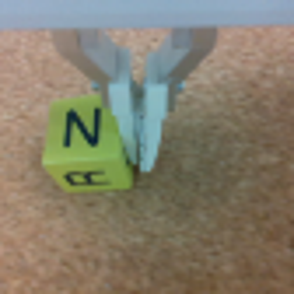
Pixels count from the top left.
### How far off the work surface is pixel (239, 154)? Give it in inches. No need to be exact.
0 inches

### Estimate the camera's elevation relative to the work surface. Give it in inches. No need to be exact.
7 inches

